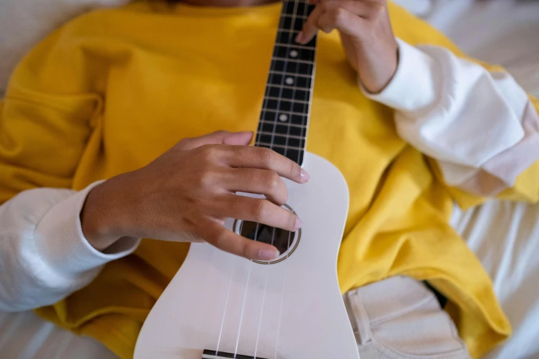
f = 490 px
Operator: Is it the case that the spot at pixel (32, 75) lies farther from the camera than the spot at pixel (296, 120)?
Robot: Yes
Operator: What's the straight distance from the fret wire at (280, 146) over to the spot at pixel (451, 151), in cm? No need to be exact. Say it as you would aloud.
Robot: Eighteen centimetres
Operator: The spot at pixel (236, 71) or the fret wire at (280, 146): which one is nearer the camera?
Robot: The fret wire at (280, 146)
